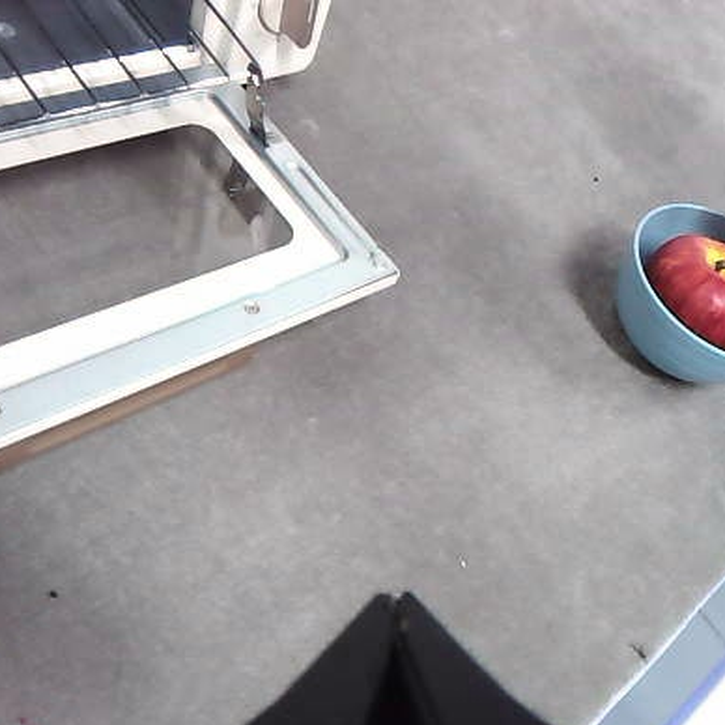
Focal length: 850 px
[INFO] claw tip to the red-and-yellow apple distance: 43.3 centimetres
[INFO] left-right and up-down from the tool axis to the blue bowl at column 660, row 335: right by 15.4 centimetres, down by 3.9 centimetres
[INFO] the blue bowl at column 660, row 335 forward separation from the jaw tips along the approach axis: 38.0 centimetres
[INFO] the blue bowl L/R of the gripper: right
